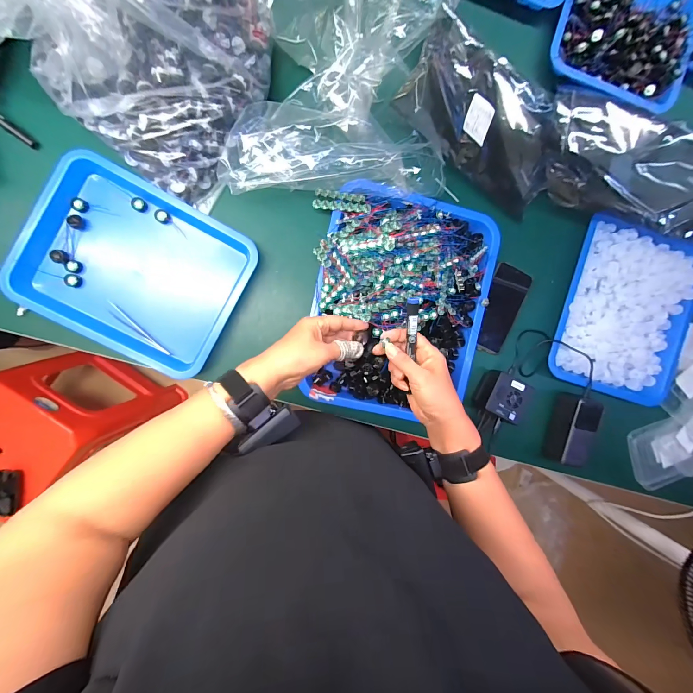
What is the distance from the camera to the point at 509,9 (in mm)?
540

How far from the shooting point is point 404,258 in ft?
1.521

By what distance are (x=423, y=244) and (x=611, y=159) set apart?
1.383 ft

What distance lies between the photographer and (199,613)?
147 millimetres

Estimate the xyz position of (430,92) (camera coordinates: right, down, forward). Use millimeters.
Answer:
(136, -411, 495)

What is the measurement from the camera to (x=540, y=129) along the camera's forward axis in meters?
0.554

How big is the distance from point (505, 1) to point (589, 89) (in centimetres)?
21.5

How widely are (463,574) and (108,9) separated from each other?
0.731 m

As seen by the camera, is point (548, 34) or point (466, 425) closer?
point (466, 425)

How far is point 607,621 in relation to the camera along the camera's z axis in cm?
150.6

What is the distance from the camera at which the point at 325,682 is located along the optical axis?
0.472ft

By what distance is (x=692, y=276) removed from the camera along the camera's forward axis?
54.6 centimetres

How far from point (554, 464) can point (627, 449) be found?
0.157 m

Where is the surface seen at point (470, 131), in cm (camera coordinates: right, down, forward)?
(21.2, -36.7, 52.2)

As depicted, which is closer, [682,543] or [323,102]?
[323,102]

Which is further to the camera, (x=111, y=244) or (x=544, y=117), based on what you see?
(x=544, y=117)

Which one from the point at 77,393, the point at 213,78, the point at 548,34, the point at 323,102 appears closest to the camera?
the point at 213,78

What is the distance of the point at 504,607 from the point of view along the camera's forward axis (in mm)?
214

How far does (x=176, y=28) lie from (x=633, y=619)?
2.454 m

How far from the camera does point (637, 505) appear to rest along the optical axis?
73.5cm

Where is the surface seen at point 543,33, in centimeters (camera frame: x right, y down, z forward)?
(35.0, -55.7, 54.3)

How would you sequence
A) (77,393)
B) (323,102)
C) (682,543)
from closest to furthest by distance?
(323,102)
(682,543)
(77,393)

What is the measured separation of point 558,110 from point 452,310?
42.3 centimetres
